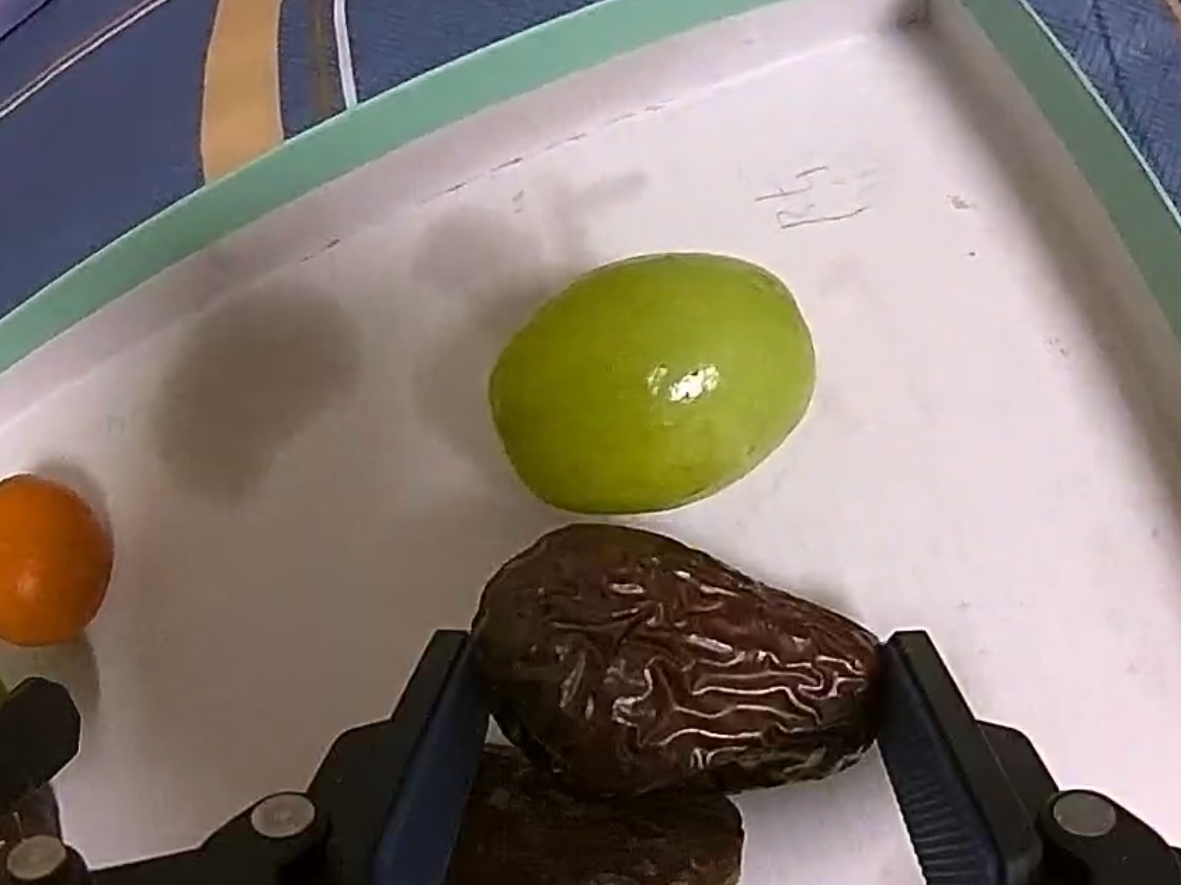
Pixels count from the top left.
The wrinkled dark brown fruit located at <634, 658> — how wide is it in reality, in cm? A gripper closing on the wrinkled dark brown fruit located at <634, 658> needs an opening of about 3.3 cm.
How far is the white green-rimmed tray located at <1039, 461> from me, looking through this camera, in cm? The white green-rimmed tray located at <1039, 461> lies at roughly 13.9 cm from the camera.
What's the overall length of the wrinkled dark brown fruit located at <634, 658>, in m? The physical length of the wrinkled dark brown fruit located at <634, 658> comes to roughly 0.053 m.
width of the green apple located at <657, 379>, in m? The real width of the green apple located at <657, 379> is roughly 0.049 m.
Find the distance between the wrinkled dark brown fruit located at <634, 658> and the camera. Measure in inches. The range from the camera to the wrinkled dark brown fruit located at <634, 658> is 4.1 in.
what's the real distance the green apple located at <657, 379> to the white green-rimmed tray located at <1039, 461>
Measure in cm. A string stretched from the green apple located at <657, 379> to the white green-rimmed tray located at <1039, 461> would measure 6.9 cm.
